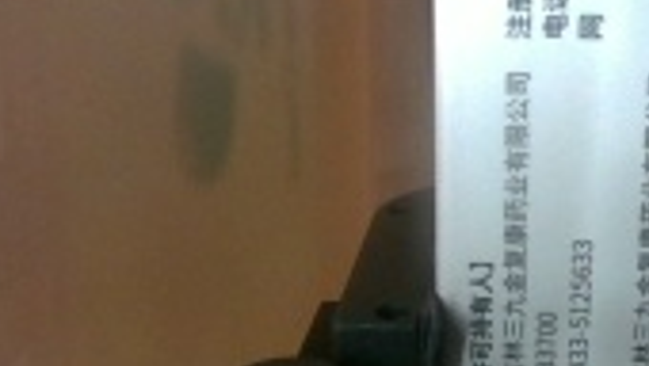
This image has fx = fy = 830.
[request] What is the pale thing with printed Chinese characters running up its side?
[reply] It looks like a medicine box, printed with a pharmaceutical company's name.
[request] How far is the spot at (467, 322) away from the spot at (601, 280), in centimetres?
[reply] ~1.3cm
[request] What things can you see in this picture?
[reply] a printed medicine box, a dark gripper part, a brownish-orange surface
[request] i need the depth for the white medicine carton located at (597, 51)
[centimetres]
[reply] ~7.0cm
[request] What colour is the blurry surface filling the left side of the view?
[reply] brownish orange
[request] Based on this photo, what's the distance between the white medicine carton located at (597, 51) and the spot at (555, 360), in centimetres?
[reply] ~2.9cm
